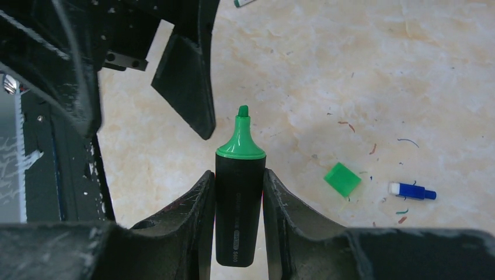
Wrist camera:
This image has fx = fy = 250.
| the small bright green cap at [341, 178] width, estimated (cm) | 2.9 |
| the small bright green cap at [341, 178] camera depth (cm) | 26.9 |
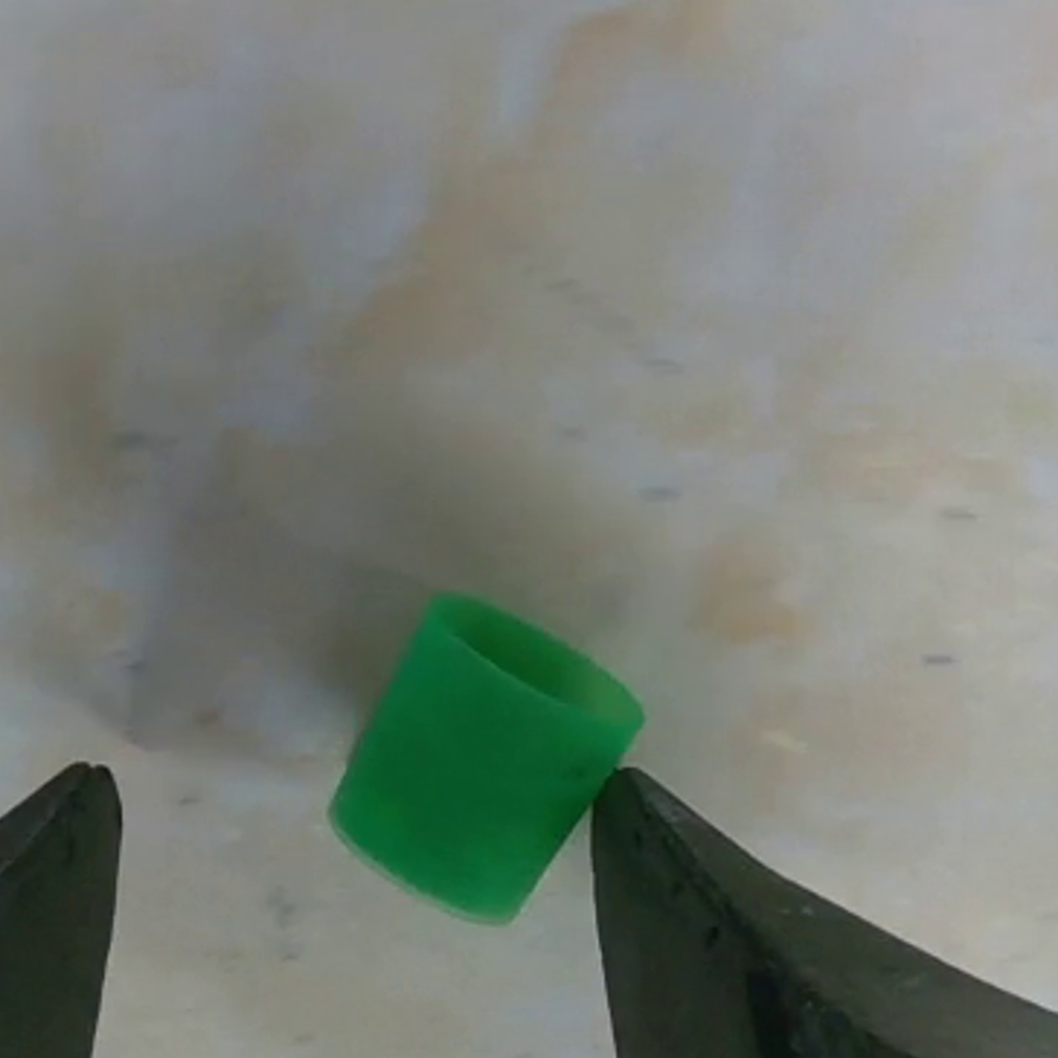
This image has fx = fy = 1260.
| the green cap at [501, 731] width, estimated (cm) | 2.6 |
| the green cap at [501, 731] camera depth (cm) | 13.5 |
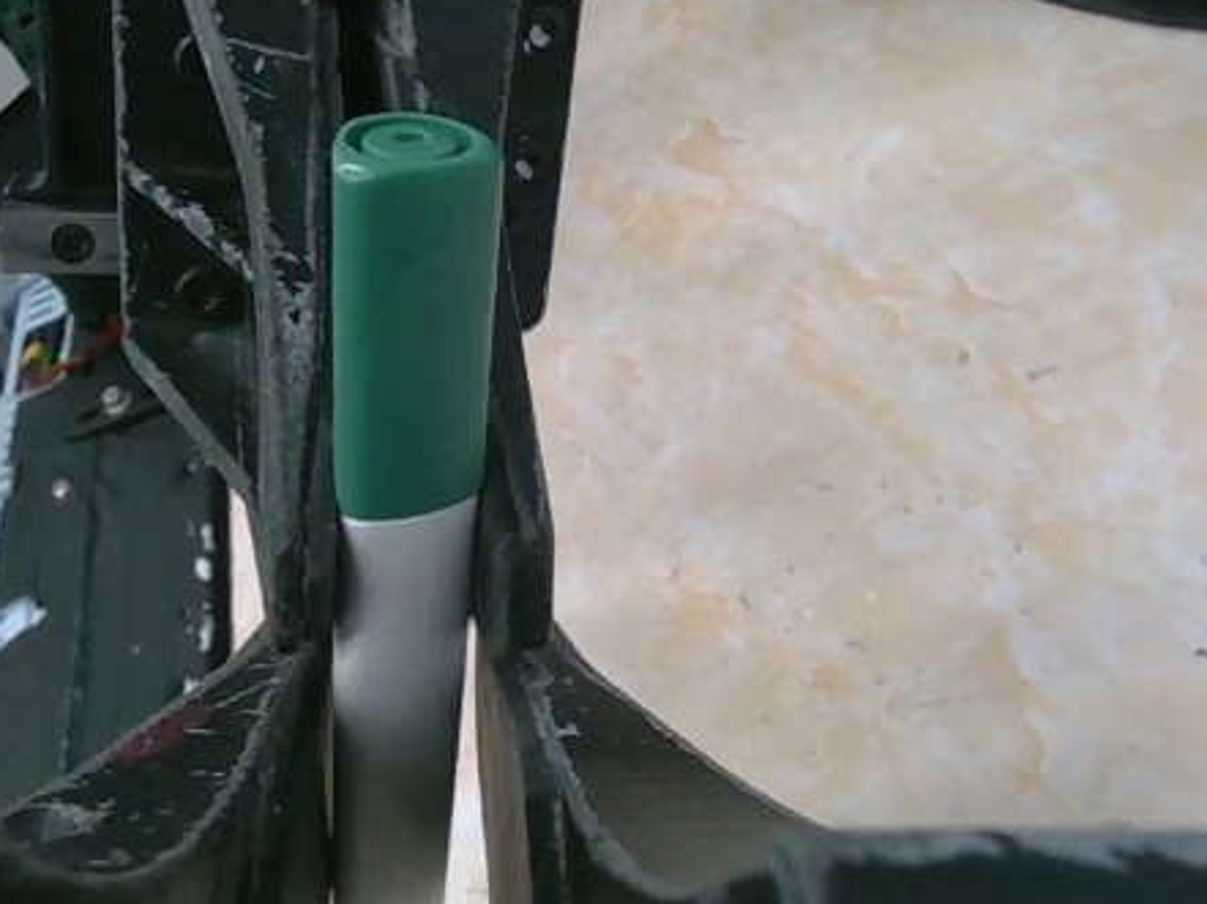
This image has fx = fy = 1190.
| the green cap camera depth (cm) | 8.8 |
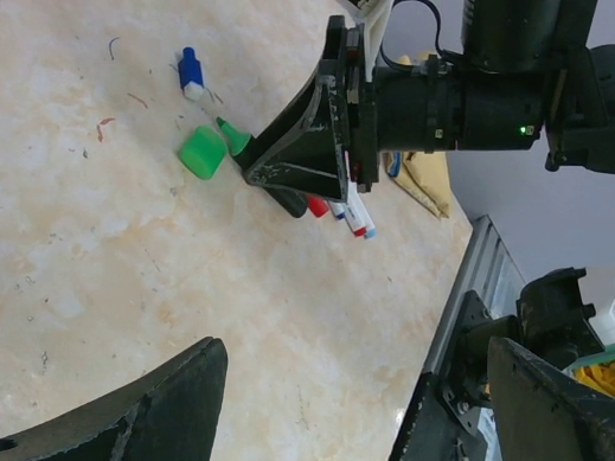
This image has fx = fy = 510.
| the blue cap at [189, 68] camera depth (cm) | 37.0 |
